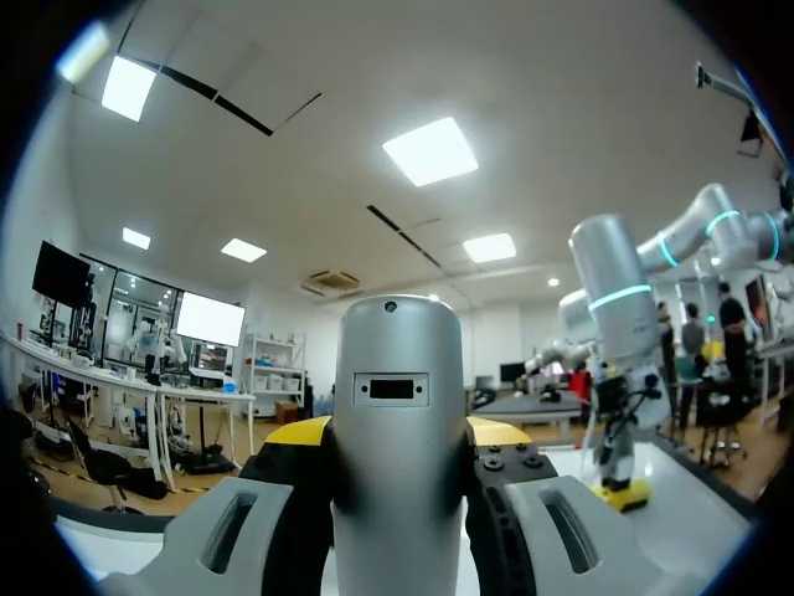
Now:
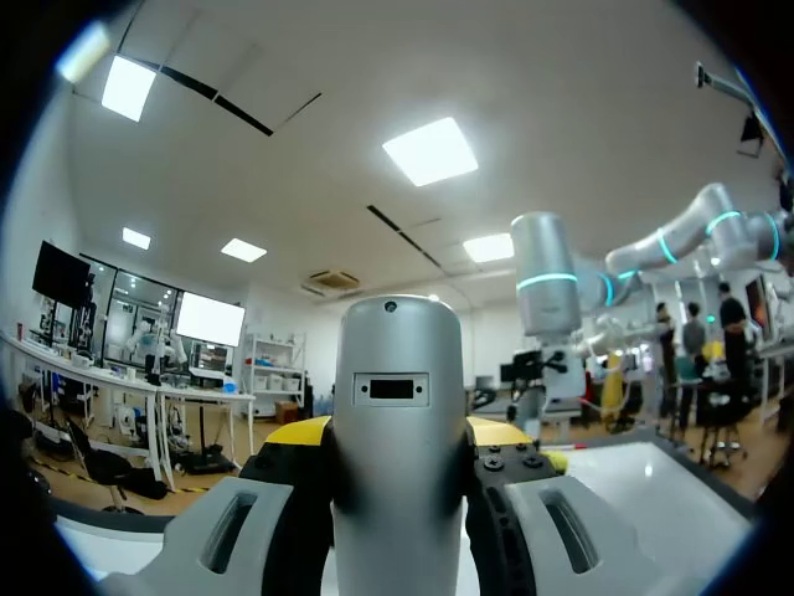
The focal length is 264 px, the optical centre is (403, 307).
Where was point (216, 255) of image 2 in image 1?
[216, 255]
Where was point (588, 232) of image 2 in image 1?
hidden
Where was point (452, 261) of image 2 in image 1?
[452, 261]
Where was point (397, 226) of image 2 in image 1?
[397, 226]
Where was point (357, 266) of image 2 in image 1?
[357, 266]
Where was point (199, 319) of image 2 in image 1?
[199, 319]
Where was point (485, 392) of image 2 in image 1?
[485, 393]
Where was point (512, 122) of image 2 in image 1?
[512, 122]
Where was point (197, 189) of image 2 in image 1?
[197, 189]
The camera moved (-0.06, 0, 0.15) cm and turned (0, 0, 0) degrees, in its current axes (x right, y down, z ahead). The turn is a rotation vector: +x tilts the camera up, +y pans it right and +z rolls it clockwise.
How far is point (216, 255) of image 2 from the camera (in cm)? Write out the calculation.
Match in image 1: (216, 255)
Lens distortion: too large to triangulate
Estimated depth ≈ 332.2 cm
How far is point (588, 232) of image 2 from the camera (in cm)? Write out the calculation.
Match in image 1: hidden, so can't triangulate
Estimated depth ≈ 271.3 cm
